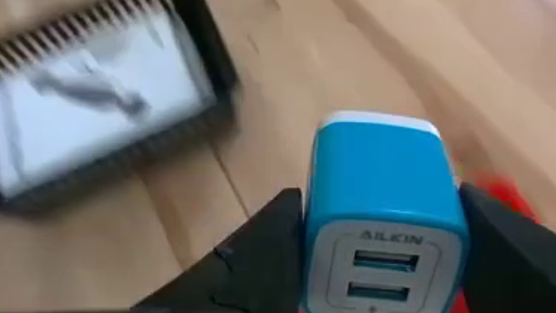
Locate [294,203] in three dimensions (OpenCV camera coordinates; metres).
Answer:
(0.004, 0.009, 0.097)

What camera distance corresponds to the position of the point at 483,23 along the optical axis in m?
0.29

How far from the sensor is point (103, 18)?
0.31 meters

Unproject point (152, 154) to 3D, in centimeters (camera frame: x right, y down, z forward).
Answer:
(-7.1, -0.2, 29.1)

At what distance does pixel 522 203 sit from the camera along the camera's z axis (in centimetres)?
23.5

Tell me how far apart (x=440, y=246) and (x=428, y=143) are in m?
0.03

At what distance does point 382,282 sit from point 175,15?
25.4 centimetres

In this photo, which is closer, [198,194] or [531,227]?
[531,227]

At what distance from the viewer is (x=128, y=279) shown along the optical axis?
0.27 meters

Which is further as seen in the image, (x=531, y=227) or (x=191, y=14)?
(x=191, y=14)

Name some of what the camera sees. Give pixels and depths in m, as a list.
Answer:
- small blue-and-white USB charger block (380, 224): 0.087 m
- white printed card (91, 97): 0.289 m

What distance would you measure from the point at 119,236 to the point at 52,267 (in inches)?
1.55

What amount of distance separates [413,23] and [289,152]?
0.386ft

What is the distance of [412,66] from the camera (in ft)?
0.95

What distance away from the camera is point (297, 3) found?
1.091 feet

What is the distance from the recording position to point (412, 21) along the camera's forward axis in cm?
30.3

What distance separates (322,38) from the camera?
1.032 feet
